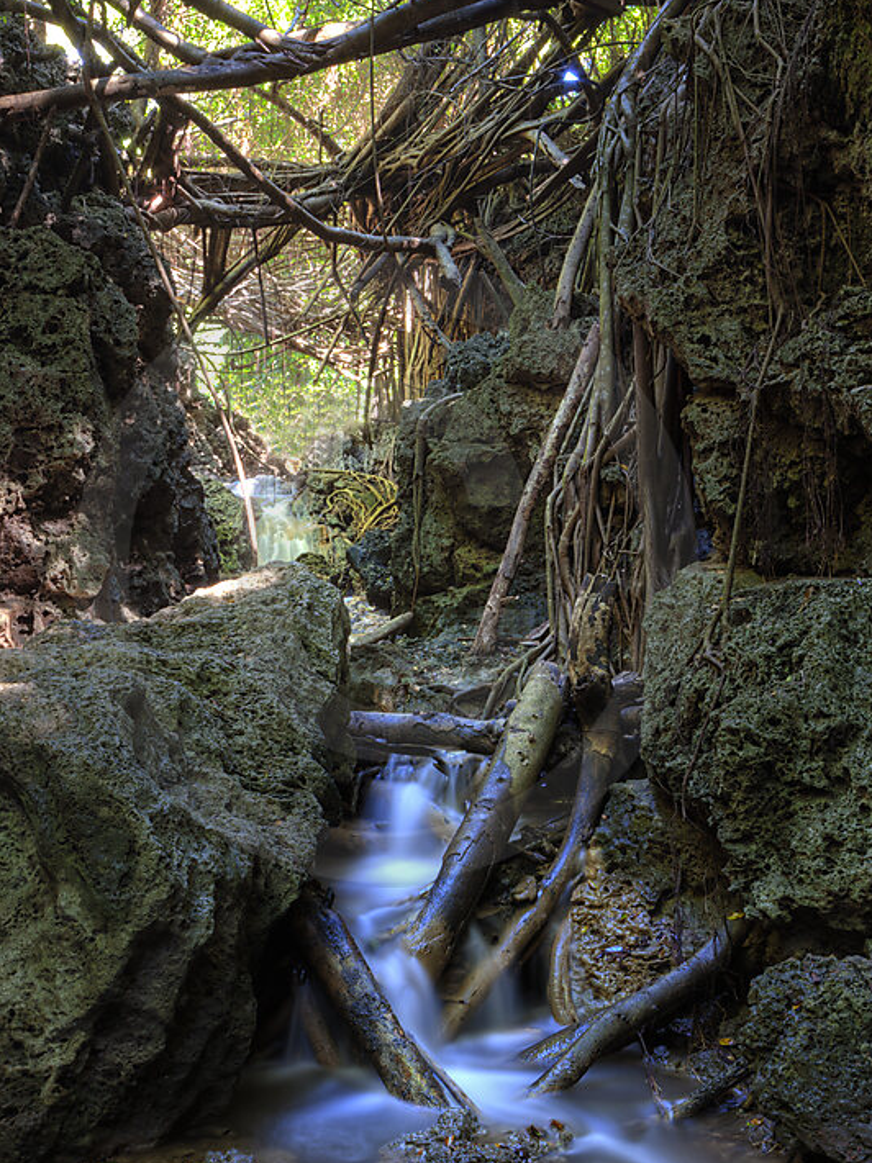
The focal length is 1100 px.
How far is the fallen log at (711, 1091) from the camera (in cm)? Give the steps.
Edges: (664, 1117), (750, 1069)
True size ≈ 27.5 cm
Apparent size = √((750 − 664)² + (1117 − 1069)²) = 98 px
Depth = focal length × true size / apparent size = 1100 × 27.5 / 98 = 308.7 cm
